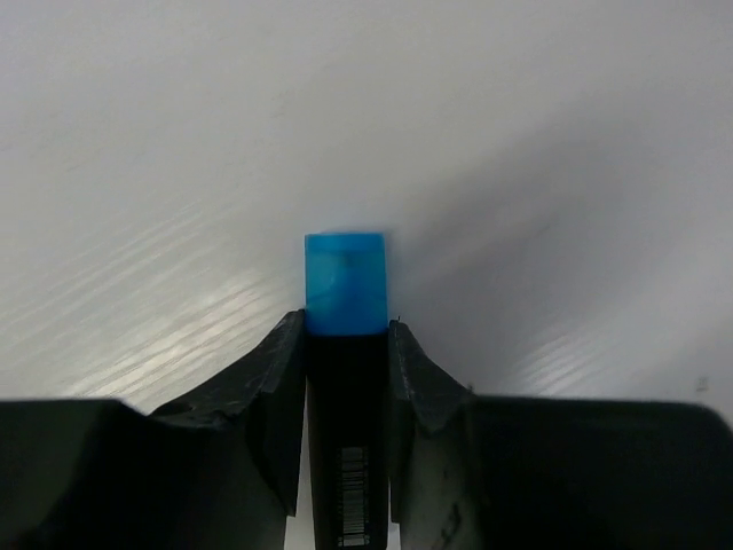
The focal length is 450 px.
What's the distance from my viewpoint to the blue cap? Answer in centimetres. Roughly is fine. Digits only.
Answer: 14
How far is the surface at (84, 92) to the surface at (640, 78)? Answer in centimetres. Roughly is fine. Digits only.
Answer: 19
